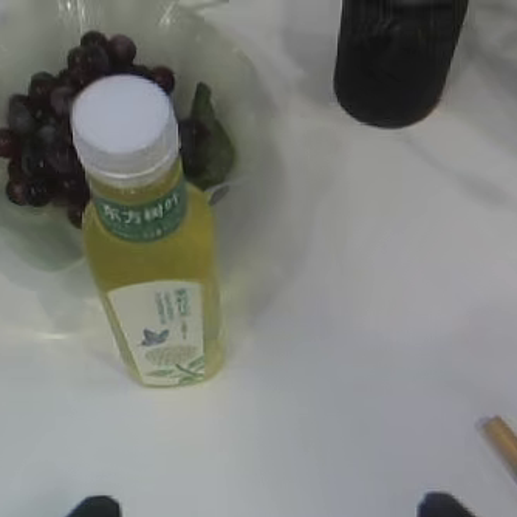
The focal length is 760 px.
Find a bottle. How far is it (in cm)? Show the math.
Pixel: (149, 236)
Edges: (84, 237), (212, 224)
Size in pixels = √((212 - 84)² + (237 - 224)²) = 129 px
True size ≈ 5.8 cm
Distance = focal length · true size / size in pixels = 760 · 5.8 / 129 = 34.2 cm
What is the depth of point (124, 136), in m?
0.29
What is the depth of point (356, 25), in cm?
48.9
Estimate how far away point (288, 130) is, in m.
0.55
